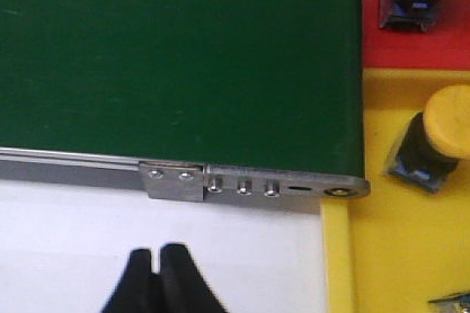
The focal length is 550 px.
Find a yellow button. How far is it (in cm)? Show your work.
Pixel: (464, 118)
Edge pixels: (466, 85), (466, 159)
Span in the image = 159 - 85 = 74 px
Actual span ≈ 3.7 cm
Depth = focal length · actual span / span in the image = 550 · 3.7 / 74 = 27.5 cm
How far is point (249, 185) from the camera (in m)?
0.277
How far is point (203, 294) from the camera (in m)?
0.091
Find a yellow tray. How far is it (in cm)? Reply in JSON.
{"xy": [411, 247], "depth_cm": 32.1}
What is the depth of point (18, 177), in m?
0.349
